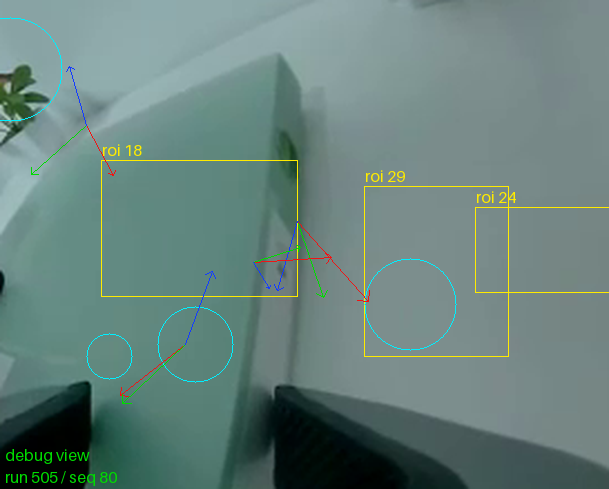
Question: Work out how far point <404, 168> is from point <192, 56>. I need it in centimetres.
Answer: 34.3 centimeters

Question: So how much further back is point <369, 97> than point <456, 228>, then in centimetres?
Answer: 6.9 centimeters

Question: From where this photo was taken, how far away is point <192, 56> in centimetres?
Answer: 38.8 centimeters

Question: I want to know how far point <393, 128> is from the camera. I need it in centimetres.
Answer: 21.2 centimeters

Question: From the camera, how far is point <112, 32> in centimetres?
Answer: 33.7 centimeters

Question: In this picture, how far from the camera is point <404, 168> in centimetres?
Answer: 19.3 centimeters

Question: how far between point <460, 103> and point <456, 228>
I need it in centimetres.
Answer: 9.3 centimeters

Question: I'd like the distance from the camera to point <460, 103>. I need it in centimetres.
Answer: 20.7 centimeters

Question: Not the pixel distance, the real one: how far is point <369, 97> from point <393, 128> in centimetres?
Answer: 3.9 centimeters

